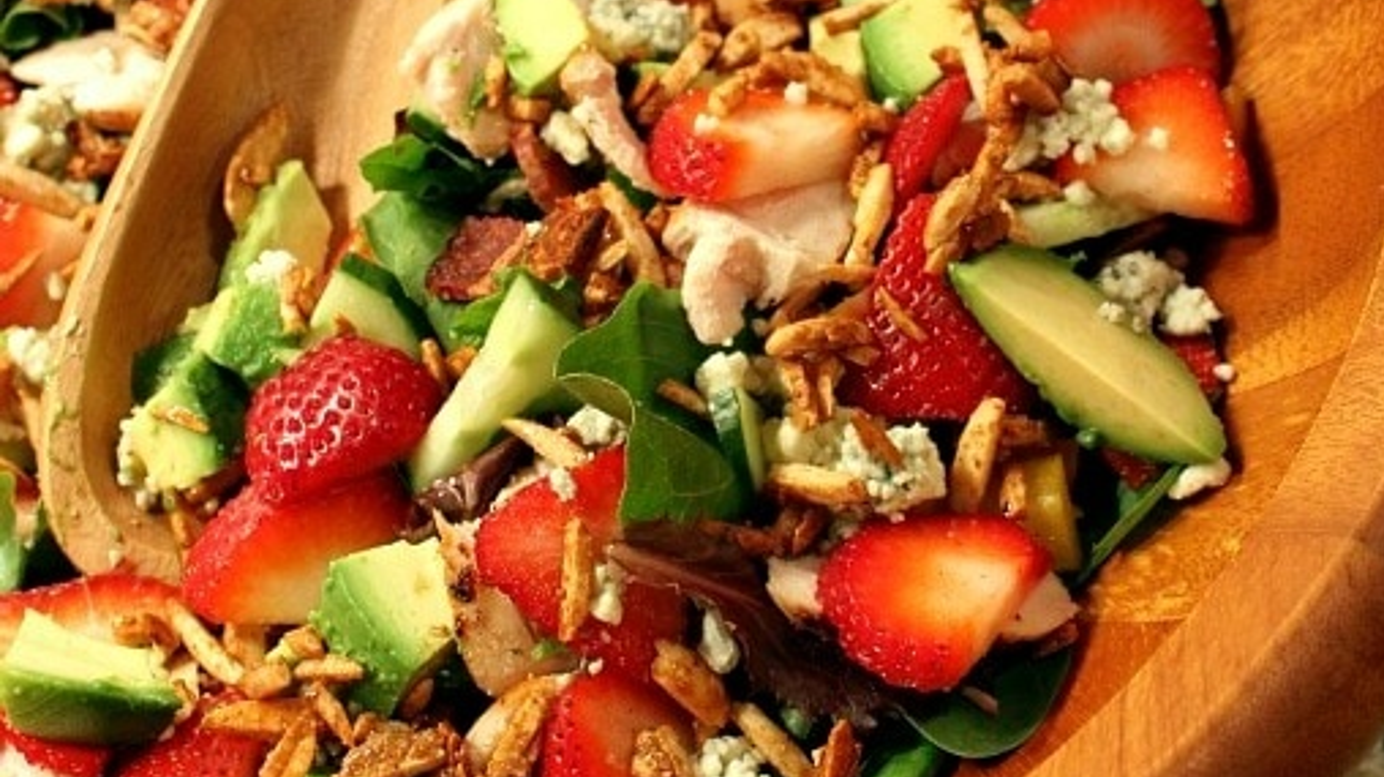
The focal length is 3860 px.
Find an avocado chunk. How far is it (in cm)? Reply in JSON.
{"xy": [1088, 355], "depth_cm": 60.6}
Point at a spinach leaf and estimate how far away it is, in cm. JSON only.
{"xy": [993, 707], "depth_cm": 58.8}
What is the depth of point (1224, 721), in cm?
53.6
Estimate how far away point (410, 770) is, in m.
0.598
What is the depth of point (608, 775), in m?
0.589
